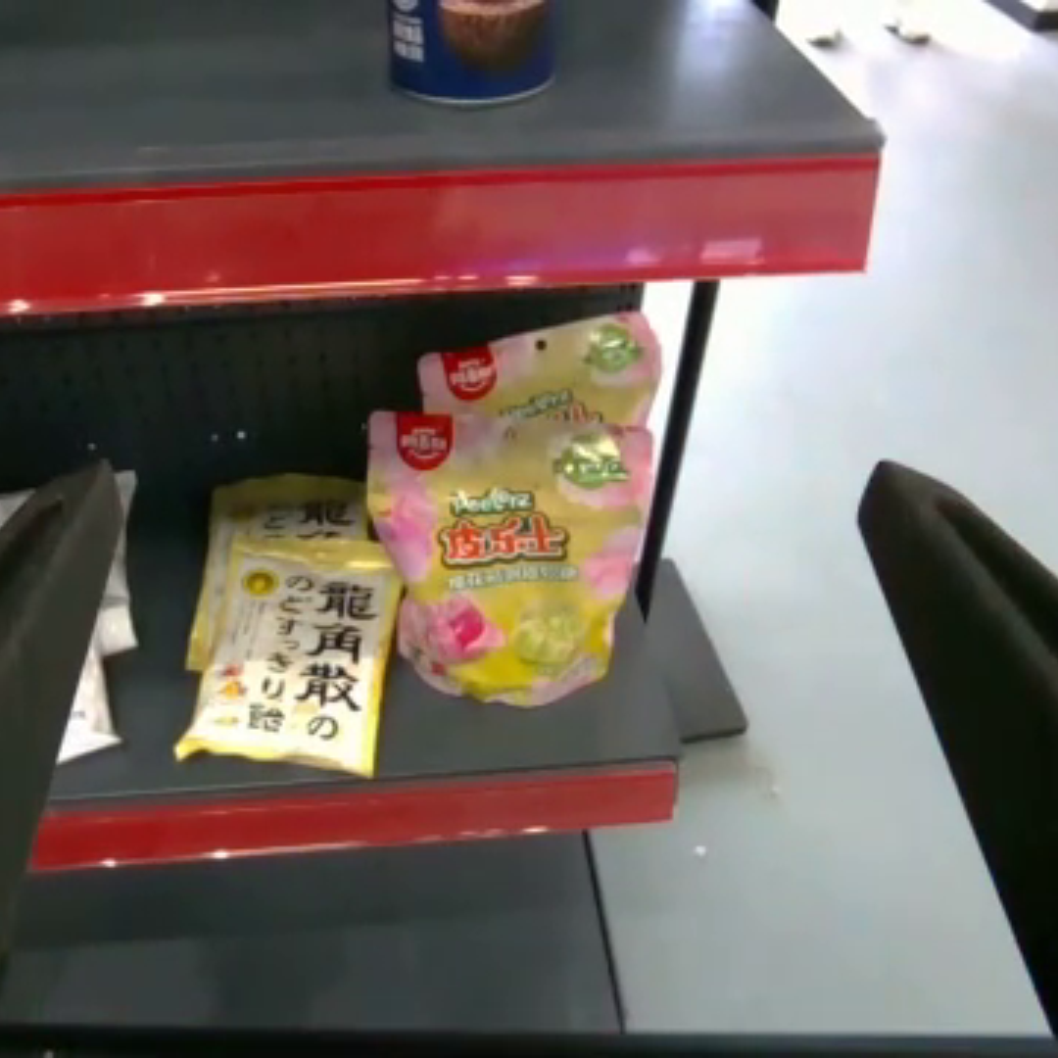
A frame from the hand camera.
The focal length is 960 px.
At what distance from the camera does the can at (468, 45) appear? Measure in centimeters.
About 34.2 centimeters.

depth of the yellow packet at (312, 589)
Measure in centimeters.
About 70.9 centimeters.

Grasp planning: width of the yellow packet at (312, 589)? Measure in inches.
About 4.7 inches.

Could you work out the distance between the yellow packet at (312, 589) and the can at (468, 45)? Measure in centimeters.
About 43.6 centimeters.

